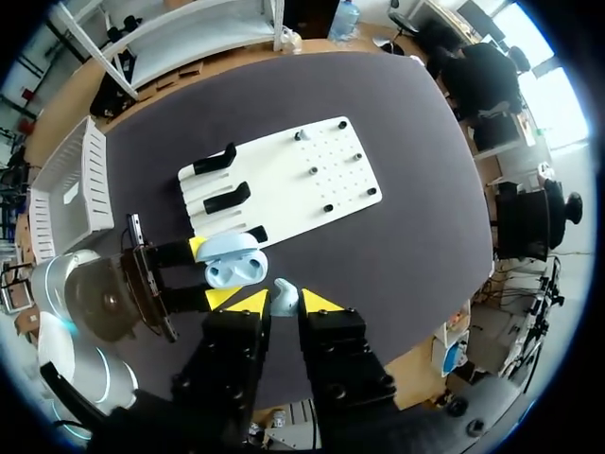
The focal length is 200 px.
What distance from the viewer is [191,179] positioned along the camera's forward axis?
27.7 centimetres

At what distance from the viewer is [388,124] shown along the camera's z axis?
323mm

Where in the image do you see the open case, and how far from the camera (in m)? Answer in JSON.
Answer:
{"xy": [231, 261], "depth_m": 0.147}

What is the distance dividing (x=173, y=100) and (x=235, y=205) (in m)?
0.26

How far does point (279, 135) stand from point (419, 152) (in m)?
0.28

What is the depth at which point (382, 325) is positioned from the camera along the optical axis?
0.30 m

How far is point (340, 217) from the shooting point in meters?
0.30

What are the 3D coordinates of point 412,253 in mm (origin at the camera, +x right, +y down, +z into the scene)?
(223, 59, 315)

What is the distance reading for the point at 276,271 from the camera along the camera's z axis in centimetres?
29.0

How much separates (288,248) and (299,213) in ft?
0.18

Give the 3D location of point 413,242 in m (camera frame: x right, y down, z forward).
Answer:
(0.225, 0.040, 0.316)

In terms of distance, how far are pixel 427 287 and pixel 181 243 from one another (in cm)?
41.9

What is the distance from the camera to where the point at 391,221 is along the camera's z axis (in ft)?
1.03

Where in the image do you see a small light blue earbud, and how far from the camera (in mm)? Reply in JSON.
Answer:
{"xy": [285, 294], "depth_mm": 100}

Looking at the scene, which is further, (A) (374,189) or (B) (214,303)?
(A) (374,189)

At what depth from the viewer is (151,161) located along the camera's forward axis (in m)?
0.28

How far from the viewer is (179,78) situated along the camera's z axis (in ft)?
3.32

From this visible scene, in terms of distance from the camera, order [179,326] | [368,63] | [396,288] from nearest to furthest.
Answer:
1. [179,326]
2. [396,288]
3. [368,63]

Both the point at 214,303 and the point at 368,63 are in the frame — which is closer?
the point at 214,303
